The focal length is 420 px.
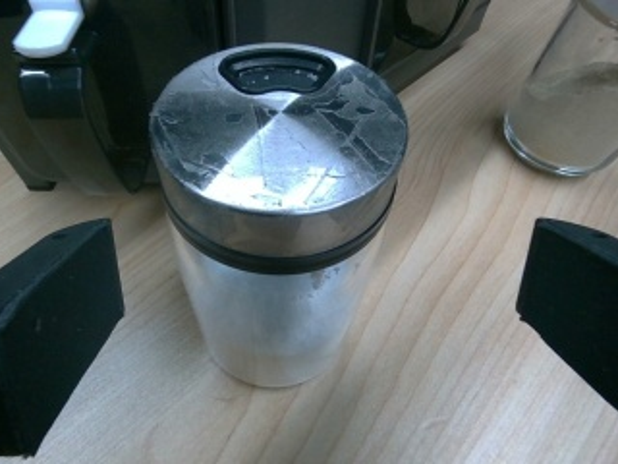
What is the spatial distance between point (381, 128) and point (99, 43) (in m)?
0.090

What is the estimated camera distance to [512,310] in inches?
6.99

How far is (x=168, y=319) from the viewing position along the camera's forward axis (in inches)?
6.43

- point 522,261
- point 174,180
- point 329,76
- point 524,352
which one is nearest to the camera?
point 174,180

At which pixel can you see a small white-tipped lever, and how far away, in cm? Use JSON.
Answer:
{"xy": [49, 29], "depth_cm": 10.4}

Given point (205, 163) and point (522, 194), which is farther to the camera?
point (522, 194)

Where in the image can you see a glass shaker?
(279, 207)

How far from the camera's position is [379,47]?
0.668ft

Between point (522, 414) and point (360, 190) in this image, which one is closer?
point (360, 190)

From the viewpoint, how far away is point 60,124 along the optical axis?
0.358 feet

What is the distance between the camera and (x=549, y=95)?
20.7 centimetres

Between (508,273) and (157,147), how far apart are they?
163 millimetres

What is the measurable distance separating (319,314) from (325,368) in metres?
0.053

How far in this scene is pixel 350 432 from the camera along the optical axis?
14.3cm

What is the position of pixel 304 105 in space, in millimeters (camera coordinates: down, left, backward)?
(-27, 1, -90)

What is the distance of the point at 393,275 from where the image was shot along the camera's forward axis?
18.3 centimetres

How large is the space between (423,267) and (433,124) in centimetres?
10.1

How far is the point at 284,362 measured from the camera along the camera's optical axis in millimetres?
130

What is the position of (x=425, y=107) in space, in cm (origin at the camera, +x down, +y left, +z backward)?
(-7.5, -7.0, -25.6)
